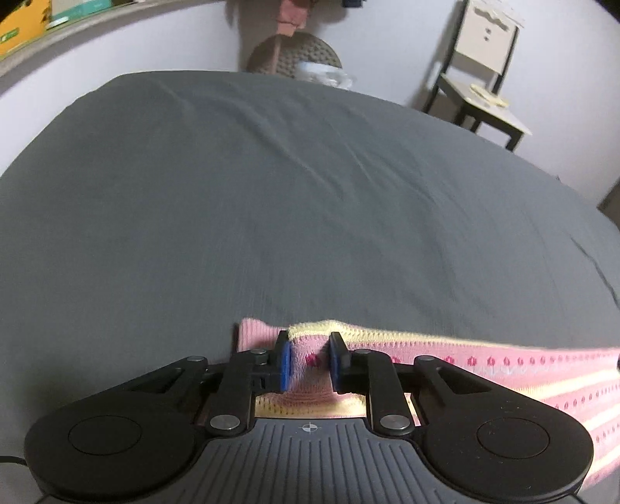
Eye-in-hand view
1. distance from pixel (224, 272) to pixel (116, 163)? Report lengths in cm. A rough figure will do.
~17 centimeters
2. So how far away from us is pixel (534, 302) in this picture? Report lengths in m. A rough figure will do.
0.22 meters from the camera.
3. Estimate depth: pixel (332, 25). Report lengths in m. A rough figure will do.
1.05 meters from the camera.
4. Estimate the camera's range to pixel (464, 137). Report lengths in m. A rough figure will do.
Roughly 0.39 meters.
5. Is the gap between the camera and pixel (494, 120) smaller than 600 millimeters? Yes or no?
no
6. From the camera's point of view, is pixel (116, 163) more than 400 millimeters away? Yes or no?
no
